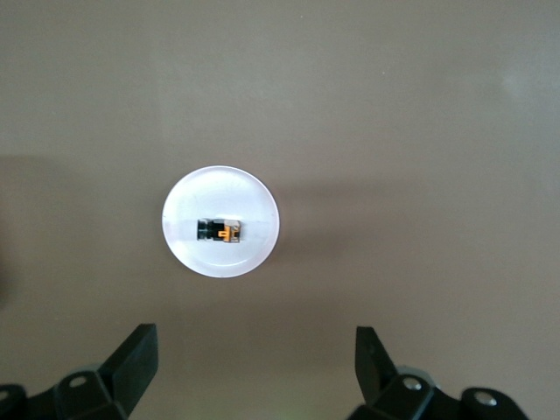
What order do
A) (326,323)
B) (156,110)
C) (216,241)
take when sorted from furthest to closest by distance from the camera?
(326,323) > (216,241) > (156,110)

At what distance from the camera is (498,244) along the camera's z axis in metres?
0.596

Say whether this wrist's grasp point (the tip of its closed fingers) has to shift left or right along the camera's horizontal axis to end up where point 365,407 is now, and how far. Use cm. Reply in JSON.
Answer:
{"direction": "right", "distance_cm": 3.3}

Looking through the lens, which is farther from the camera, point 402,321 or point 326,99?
point 402,321

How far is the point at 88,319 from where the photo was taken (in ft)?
1.923

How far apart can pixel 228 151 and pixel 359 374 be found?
44.2 centimetres

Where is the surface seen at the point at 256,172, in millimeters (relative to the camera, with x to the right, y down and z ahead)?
(-41, -62, 546)

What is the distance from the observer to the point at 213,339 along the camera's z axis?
1.989 ft

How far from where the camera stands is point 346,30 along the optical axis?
50.6cm

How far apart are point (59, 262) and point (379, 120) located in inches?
22.61

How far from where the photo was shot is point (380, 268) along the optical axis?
594 mm

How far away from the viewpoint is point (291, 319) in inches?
23.86

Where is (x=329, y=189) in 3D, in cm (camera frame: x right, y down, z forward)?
(7.8, -3.7, 55.8)

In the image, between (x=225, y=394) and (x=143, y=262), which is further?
(x=225, y=394)

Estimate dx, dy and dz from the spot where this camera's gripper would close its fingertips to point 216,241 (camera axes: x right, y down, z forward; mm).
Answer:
(-98, -9, 399)

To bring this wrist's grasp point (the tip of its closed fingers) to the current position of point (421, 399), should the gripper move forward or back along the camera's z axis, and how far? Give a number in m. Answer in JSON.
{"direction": "back", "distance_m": 0.066}

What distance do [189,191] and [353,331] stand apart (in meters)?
0.382

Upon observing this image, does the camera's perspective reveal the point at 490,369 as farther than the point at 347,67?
Yes

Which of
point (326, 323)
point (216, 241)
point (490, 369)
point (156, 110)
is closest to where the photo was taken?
point (156, 110)

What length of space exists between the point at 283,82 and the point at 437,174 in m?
0.295

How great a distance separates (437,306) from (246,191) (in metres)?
0.406

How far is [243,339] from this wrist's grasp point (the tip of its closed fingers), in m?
0.482

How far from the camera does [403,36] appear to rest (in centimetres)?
51.2

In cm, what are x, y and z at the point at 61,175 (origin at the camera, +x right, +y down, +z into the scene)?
(-34.8, -5.7, 53.0)

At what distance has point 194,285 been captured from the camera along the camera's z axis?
582 mm

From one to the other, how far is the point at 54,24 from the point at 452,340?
843 millimetres

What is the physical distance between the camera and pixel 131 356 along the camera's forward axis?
123 mm
